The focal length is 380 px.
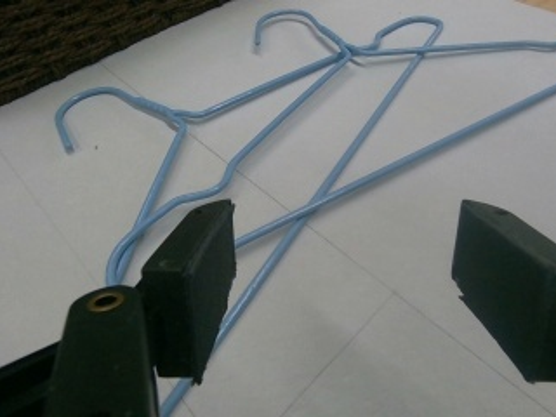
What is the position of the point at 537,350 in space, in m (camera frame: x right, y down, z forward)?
(0.050, 0.027, 0.068)

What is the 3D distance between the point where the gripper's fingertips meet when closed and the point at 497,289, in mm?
45

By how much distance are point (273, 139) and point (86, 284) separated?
0.128m

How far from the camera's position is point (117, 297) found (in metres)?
0.071

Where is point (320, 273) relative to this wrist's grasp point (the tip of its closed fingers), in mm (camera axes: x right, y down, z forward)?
(2, 22, 63)

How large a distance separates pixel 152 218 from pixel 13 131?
0.459 ft

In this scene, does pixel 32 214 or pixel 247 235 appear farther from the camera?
pixel 32 214

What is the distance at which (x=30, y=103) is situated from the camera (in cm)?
28.2

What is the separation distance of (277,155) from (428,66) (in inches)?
5.42

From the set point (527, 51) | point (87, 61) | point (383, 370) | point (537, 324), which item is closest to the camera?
point (537, 324)

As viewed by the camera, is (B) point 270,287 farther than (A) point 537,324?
Yes

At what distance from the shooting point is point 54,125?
26.4 centimetres

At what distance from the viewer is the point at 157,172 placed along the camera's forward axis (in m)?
0.225

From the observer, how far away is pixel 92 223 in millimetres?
208

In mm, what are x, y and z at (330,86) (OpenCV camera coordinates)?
(38, -87, 264)

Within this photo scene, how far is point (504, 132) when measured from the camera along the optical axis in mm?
218

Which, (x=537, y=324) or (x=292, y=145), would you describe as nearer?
(x=537, y=324)

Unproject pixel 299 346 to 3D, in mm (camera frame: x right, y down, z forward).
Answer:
(9, 57, 155)

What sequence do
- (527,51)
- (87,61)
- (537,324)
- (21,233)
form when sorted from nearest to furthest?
1. (537,324)
2. (21,233)
3. (527,51)
4. (87,61)

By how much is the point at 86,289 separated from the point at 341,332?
0.394ft

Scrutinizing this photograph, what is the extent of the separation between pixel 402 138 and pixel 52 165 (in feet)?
0.697

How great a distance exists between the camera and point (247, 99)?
26.2cm

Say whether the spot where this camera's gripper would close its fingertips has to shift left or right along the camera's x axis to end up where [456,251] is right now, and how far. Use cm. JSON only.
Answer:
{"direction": "right", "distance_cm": 3.1}

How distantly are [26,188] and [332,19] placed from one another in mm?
261

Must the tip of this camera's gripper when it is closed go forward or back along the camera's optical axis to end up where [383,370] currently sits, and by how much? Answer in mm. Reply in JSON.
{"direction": "forward", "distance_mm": 34}

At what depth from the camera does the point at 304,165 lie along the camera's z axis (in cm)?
21.8

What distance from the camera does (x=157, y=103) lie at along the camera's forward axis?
0.270 meters
